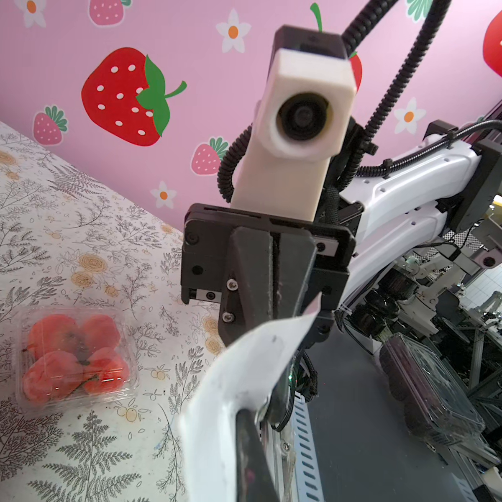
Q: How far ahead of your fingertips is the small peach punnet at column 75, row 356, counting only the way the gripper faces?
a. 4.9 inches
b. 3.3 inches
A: a.
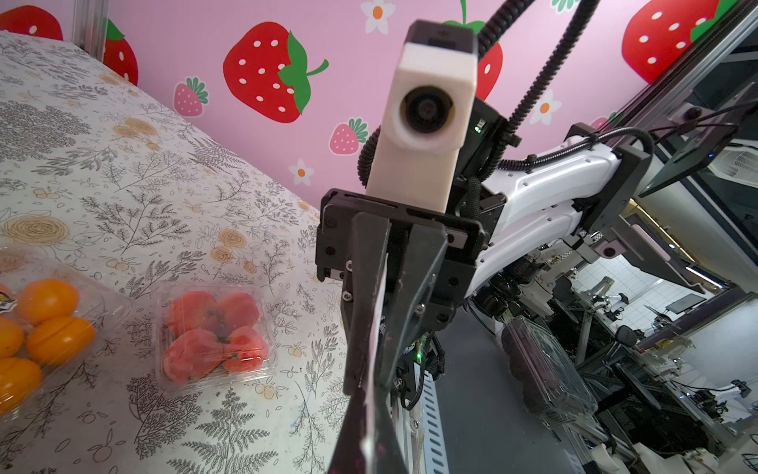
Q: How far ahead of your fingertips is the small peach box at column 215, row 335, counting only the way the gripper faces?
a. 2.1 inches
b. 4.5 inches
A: b.
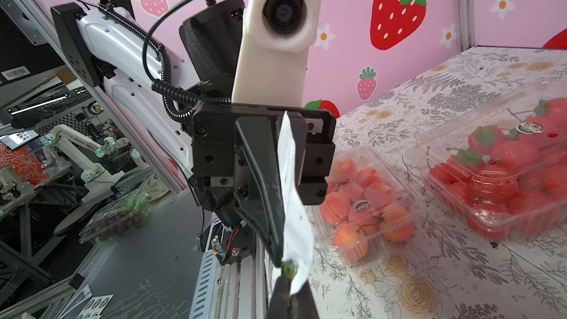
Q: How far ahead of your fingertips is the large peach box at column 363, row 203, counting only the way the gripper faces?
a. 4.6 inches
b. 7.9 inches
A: b.
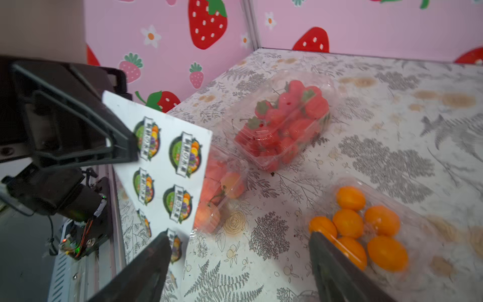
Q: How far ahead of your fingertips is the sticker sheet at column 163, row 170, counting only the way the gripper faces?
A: 0.5 inches
